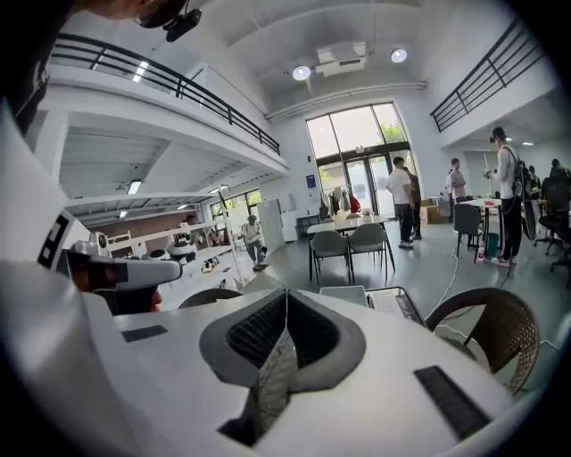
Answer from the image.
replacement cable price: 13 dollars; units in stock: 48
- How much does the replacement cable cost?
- 13 dollars
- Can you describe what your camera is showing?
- Past my gripper, I see a bright, high-ceilinged room with several people standing around, some tables and chairs, and tall glass doors with windows above them.
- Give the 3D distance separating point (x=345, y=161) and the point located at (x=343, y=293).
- Approx. 4.73 m
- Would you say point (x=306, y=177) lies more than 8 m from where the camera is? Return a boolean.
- False
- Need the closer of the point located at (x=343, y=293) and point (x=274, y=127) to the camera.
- The point located at (x=343, y=293)
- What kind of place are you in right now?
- I'm indoors in a large, open workspace with a high ceiling and railed upper levels.
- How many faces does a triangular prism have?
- Five faces
